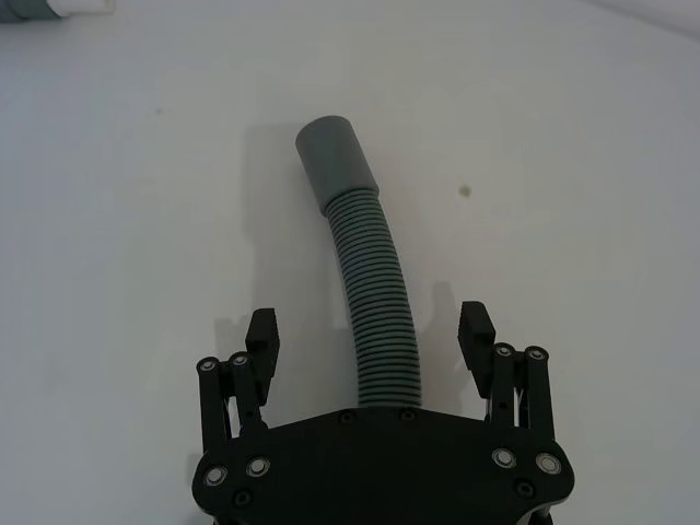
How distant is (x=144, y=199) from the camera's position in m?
0.203

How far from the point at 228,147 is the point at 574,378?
0.625 feet

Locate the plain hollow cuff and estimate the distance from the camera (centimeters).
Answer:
(334,159), 17.6 centimeters

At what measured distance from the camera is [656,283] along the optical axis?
18.8 cm

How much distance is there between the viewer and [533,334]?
0.594ft

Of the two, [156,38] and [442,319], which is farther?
[156,38]

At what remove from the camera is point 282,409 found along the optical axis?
0.568 feet

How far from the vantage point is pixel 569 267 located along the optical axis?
19.2 centimetres

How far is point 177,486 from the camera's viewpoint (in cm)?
15.7

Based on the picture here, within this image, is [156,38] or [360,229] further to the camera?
[156,38]

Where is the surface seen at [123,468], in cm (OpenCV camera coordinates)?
(-8.6, 7.8, 16.0)

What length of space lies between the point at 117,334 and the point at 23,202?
84mm

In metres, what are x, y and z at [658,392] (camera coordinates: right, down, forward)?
(0.123, 0.052, 0.171)

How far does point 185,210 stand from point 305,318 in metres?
0.078

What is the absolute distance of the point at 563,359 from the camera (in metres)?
0.177

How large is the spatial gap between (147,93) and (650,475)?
28.8 cm

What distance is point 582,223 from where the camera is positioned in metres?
0.200

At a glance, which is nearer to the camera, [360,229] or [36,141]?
[360,229]
